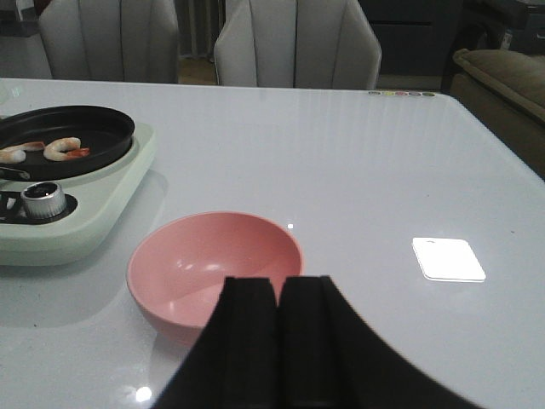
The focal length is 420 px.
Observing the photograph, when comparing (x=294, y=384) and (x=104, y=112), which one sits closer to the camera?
(x=294, y=384)

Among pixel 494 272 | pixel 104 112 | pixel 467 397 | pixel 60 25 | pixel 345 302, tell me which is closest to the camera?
pixel 345 302

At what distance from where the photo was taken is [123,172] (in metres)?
0.444

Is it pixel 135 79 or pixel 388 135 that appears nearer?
pixel 388 135

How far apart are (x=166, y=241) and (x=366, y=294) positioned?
7.25 inches

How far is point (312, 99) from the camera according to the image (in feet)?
2.803

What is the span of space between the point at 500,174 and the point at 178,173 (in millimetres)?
445

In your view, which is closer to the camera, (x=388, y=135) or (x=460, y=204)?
(x=460, y=204)

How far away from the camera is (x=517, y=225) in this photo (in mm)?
481

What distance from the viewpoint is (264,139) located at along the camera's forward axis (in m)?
0.675

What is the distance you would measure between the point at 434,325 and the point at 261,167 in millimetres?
319

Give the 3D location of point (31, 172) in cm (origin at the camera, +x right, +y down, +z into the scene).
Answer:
(-23.5, -2.2, 41.8)

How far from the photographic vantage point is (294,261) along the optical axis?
13.18 inches

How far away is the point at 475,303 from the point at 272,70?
1.070 meters

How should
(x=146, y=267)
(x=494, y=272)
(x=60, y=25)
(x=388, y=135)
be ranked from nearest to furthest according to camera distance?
(x=146, y=267) → (x=494, y=272) → (x=388, y=135) → (x=60, y=25)

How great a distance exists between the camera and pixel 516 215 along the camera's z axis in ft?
1.641

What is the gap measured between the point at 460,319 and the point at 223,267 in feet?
0.679

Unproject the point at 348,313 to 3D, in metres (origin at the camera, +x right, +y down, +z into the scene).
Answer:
(0.017, 0.026, 0.091)

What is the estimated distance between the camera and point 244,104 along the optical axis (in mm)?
815

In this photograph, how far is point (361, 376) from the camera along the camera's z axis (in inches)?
2.76

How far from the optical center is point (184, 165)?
0.588 m

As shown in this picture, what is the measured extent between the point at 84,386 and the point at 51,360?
3.8 cm

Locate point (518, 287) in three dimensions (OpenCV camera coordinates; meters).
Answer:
(0.231, 0.086, 0.393)
